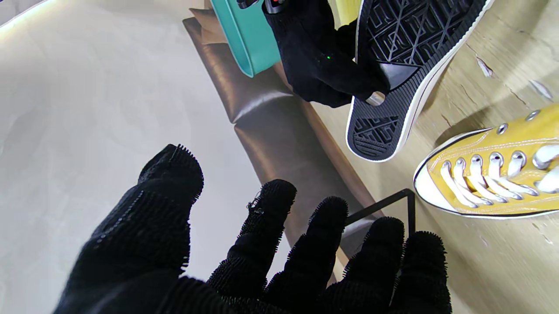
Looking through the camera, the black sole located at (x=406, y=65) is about 17.4 centimeters away.
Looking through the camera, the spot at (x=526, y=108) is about 18.1 centimeters away.
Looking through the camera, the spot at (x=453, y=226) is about 31.2 centimeters away.
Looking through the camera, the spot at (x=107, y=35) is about 72.0 centimeters away.
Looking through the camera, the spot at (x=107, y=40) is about 71.6 centimeters away.
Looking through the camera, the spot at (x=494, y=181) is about 17.5 centimeters away.
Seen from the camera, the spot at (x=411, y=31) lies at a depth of 16.2 centimeters.
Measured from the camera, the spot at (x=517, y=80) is 17.9 centimeters away.
